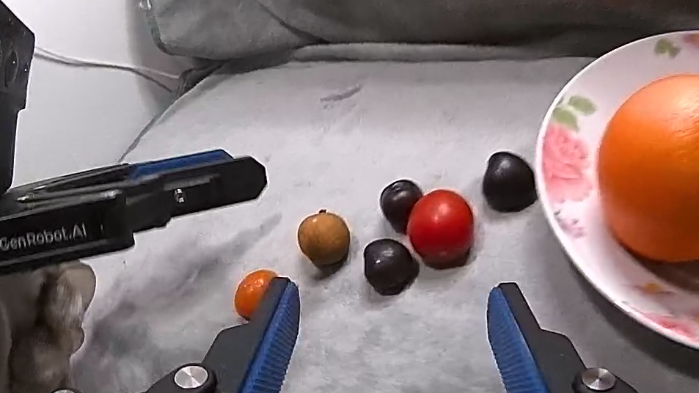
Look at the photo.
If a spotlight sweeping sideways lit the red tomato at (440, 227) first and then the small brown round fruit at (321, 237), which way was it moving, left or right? Left.
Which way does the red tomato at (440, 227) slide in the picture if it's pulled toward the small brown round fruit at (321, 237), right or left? Left.
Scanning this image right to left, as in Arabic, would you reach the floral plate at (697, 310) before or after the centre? Before.
